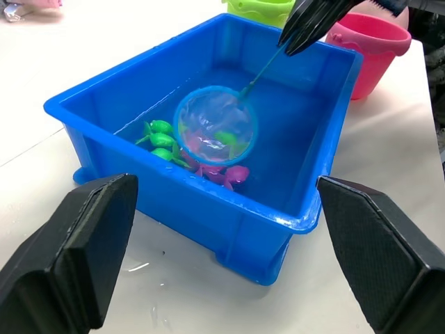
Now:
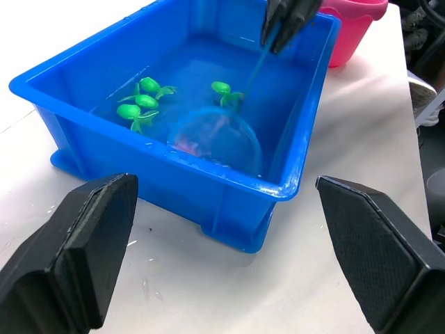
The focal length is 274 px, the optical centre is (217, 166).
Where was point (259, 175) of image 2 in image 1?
[277, 207]
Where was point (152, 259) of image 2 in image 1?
[163, 284]
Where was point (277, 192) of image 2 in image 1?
[295, 224]
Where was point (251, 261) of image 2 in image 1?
[265, 294]
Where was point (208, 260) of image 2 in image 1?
[219, 289]
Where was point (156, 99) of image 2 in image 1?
moved
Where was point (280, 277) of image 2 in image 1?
[294, 314]
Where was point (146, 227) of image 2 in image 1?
[159, 250]
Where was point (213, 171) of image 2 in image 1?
[230, 199]
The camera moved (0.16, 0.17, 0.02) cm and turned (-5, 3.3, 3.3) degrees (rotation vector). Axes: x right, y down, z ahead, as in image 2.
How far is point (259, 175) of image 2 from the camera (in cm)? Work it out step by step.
Same point in image 1: (277, 207)
Lens distortion: small
With the camera's turn undone = (277, 207) rotated by (5, -3.3, -3.3) degrees = (262, 180)
Parallax in y = 180 - 175 = 5 px, too small to triangulate
Depth by eye ≈ 24.2 cm
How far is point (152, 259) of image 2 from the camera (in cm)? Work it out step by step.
Same point in image 1: (163, 284)
Lens distortion: small
With the camera's turn undone = (163, 284) rotated by (5, -3.3, -3.3) degrees = (155, 261)
Parallax in x = 155 - 152 = 3 px, too small to triangulate
Depth by eye ≈ 19.9 cm
